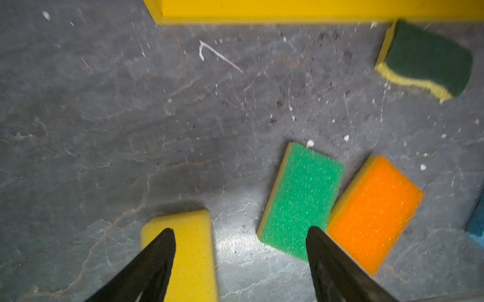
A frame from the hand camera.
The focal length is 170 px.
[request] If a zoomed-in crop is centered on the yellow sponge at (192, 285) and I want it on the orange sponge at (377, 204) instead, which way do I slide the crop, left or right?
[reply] right
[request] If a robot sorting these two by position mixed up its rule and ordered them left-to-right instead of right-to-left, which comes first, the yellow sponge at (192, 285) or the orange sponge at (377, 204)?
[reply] the yellow sponge
